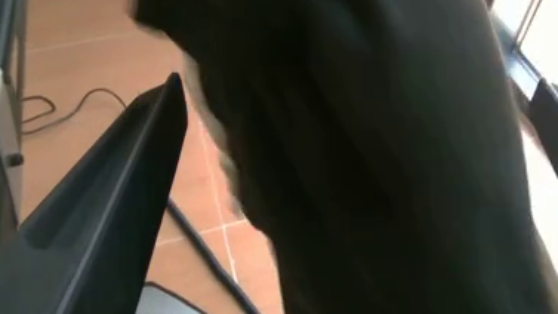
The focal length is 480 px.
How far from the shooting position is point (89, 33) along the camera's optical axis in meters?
1.769

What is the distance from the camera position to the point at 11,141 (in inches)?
16.54

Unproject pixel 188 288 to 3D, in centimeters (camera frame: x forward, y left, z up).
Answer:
(121.6, 21.4, -31.6)

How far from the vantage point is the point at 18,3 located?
1.581 feet

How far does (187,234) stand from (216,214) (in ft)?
0.303

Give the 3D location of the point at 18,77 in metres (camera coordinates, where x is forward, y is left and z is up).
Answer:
(0.464, 0.241, 0.075)

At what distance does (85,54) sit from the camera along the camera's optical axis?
1708 millimetres

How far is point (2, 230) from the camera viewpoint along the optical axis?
36.8 centimetres

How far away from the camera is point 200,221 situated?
1319 mm

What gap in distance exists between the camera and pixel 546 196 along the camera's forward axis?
1.262 m

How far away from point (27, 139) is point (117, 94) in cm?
29.2

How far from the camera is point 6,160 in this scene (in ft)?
1.327

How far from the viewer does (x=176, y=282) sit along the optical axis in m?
1.224

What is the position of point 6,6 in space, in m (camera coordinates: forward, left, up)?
(0.466, 0.257, 0.143)
